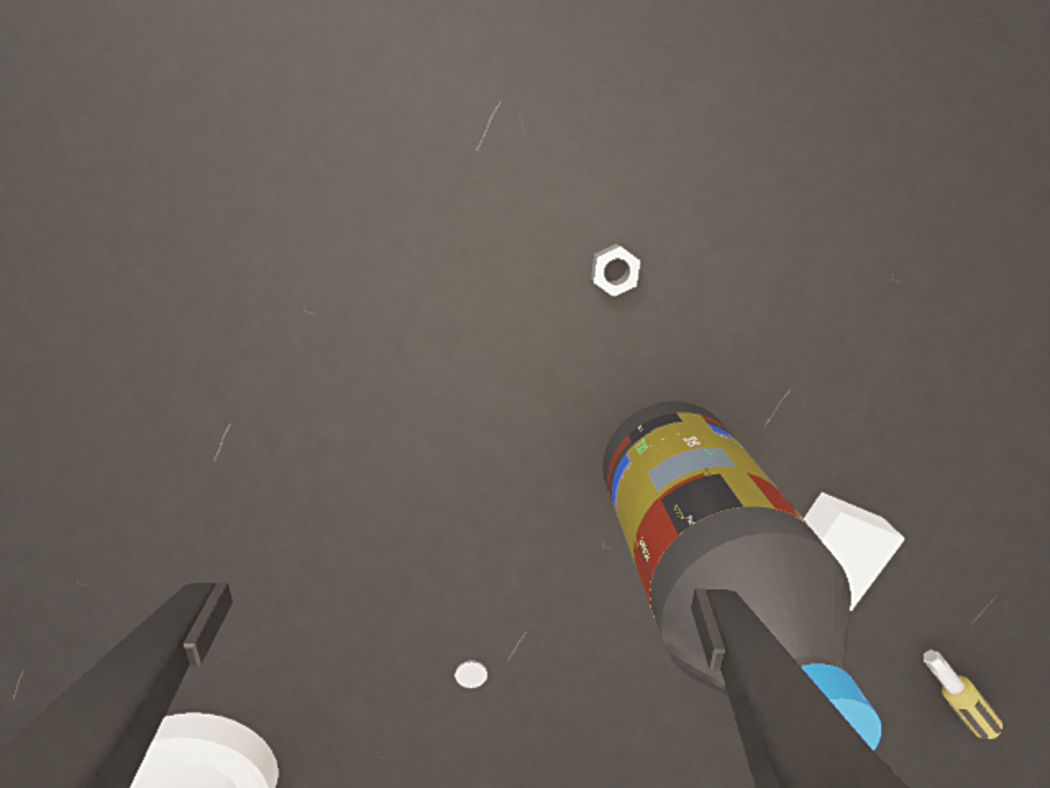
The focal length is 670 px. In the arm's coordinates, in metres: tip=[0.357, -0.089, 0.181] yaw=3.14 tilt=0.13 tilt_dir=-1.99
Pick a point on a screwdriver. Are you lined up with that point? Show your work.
Screwdriver: pixel (965, 698)
Spot straight below the gripper: (471, 341)
Error right in the picture ≈ 0.293 m
Error up in the picture ≈ -0.216 m
Picture right, in the arm's axes = (cos(yaw), sin(yaw)) = (cos(3.14), sin(3.14)) = (-1.000, 0.002)
Picture up, in the arm's axes = (-sin(yaw), cos(yaw)) = (-0.002, -1.000)
Move = error right · picture right + error up · picture up = 0.293 · (-1.000, 0.002) + (-0.216) · (-0.002, -1.000) = (-0.293, 0.217) m
Target = tip + move = (0.357, -0.089) + (-0.293, 0.217) = (0.064, 0.128) m
Distance to move = √((-0.293)² + 0.217²) = 0.365 m
Lined up (within 0.02 m)? 0.365 ≥ 0.02, so no
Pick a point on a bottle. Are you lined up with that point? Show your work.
Bottle: pixel (732, 542)
Spot straight below the gripper: (471, 341)
Error right in the picture ≈ 0.088 m
Error up in the picture ≈ -0.034 m
Picture right, in the arm's axes = (cos(yaw), sin(yaw)) = (cos(3.14), sin(3.14)) = (-1.000, 0.002)
Picture up, in the arm's axes = (-sin(yaw), cos(yaw)) = (-0.002, -1.000)
Move = error right · picture right + error up · picture up = 0.088 · (-1.000, 0.002) + (-0.034) · (-0.002, -1.000) = (-0.088, 0.034) m
Target = tip + move = (0.357, -0.089) + (-0.088, 0.034) = (0.269, -0.055) m
Distance to move = √((-0.088)² + 0.034²) = 0.094 m
Lined up (within 0.02 m)? 0.094 ≥ 0.02, so no
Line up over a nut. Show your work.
Nut: pixel (625, 279)
Spot straight below the gripper: (471, 341)
Error right in the picture ≈ 0.071 m
Error up in the picture ≈ 0.032 m
Picture right, in the arm's axes = (cos(yaw), sin(yaw)) = (cos(3.14), sin(3.14)) = (-1.000, 0.002)
Picture up, in the arm's axes = (-sin(yaw), cos(yaw)) = (-0.002, -1.000)
Move = error right · picture right + error up · picture up = 0.071 · (-1.000, 0.002) + 0.032 · (-0.002, -1.000) = (-0.071, -0.032) m
Target = tip + move = (0.357, -0.089) + (-0.071, -0.032) = (0.286, -0.121) m
Distance to move = √((-0.071)² + (-0.032)²) = 0.078 m
Lined up before the move (within 0.02 m)? 0.078 ≥ 0.02, so no
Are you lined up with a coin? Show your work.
Coin: pixel (471, 673)
Spot straight below the gripper: (471, 341)
Error right in the picture ≈ -0.001 m
Error up in the picture ≈ -0.200 m
Picture right, in the arm's axes = (cos(yaw), sin(yaw)) = (cos(3.14), sin(3.14)) = (-1.000, 0.002)
Picture up, in the arm's axes = (-sin(yaw), cos(yaw)) = (-0.002, -1.000)
Move = error right · picture right + error up · picture up = -0.001 · (-1.000, 0.002) + (-0.200) · (-0.002, -1.000) = (0.001, 0.200) m
Target = tip + move = (0.357, -0.089) + (0.001, 0.200) = (0.358, 0.111) m
Distance to move = √(0.001² + 0.200²) = 0.200 m
Lined up (within 0.02 m)? 0.200 ≥ 0.02, so no
